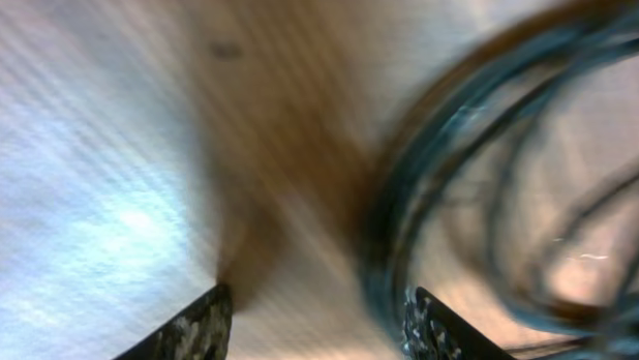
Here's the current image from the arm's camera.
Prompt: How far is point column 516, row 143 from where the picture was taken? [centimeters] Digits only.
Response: 8.0

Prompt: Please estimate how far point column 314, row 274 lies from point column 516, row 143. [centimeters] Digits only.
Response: 6.1

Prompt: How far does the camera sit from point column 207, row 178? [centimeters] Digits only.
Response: 7.6

